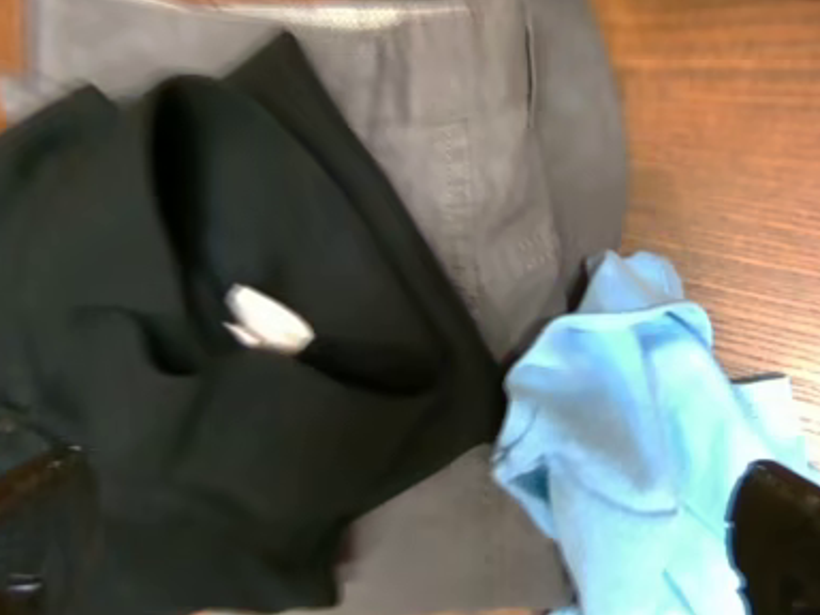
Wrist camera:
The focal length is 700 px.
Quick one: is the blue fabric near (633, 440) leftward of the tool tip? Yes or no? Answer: no
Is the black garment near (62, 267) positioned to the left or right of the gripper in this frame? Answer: left
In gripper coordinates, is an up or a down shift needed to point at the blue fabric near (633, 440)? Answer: down
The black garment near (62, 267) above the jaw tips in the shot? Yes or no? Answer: yes
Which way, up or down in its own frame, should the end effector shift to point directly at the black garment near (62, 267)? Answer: down
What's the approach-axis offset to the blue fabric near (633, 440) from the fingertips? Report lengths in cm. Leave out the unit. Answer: 10.0
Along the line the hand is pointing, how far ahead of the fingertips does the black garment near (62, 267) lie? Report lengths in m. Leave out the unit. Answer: 0.135
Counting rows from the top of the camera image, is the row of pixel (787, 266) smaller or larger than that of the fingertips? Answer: smaller
